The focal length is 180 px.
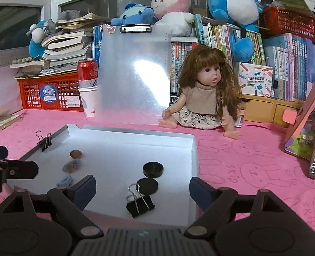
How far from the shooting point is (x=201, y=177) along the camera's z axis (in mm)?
306

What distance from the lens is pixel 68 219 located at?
0.06 m

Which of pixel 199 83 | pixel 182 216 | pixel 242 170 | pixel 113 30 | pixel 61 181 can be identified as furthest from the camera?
pixel 113 30

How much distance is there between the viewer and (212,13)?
0.52 metres

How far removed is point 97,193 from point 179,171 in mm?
143

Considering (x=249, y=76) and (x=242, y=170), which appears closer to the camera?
(x=242, y=170)

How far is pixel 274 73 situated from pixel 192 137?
0.39 meters

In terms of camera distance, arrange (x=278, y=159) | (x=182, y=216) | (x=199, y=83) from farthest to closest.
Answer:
(x=199, y=83) > (x=278, y=159) > (x=182, y=216)

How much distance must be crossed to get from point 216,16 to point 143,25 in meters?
0.24

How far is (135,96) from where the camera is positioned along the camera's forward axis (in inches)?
21.13

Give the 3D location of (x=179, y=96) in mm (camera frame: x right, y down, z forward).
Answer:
(66, -93, 530)

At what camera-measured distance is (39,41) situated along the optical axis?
57.6 cm

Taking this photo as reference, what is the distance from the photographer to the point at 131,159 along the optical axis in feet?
1.12

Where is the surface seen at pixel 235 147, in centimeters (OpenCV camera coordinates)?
(18.5, 4.4, 40.7)

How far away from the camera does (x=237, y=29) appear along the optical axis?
0.51 meters

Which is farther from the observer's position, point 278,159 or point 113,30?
point 113,30

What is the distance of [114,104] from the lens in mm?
538

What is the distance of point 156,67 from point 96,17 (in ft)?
0.91

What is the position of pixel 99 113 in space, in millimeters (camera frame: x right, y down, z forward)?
(-176, -46, 538)

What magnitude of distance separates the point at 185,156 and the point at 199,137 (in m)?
0.11

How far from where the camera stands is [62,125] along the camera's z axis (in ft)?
1.64

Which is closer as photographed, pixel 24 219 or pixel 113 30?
pixel 24 219

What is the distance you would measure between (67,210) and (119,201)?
0.19 meters
